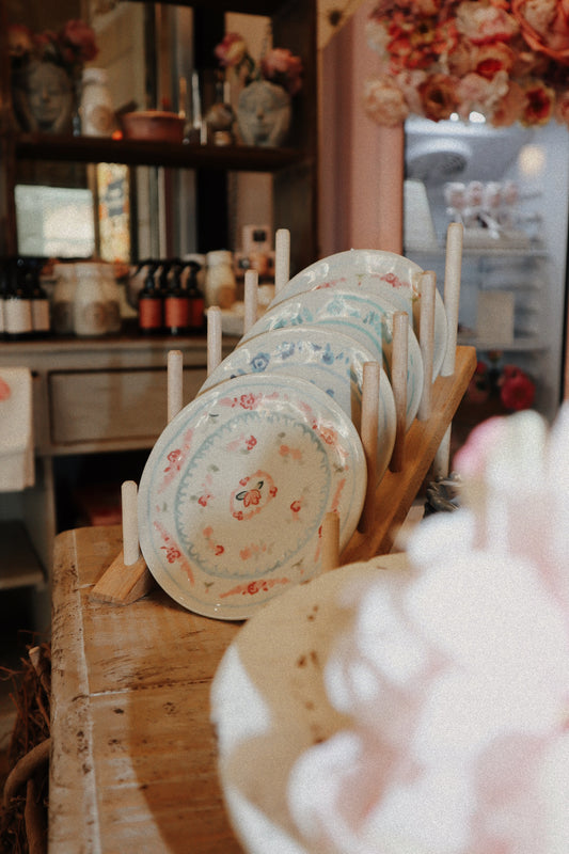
Can you tell how far the bottle with label @ 38,300 is from the camera? In m, please. 2.8
Camera distance of the white face mask sculpture @ 44,98? In m, please. 2.8
Give me the depth of the refrigerator display case. In m, please. 3.5
What's the camera's distance to the point at 80,46? In m, please. 2.9
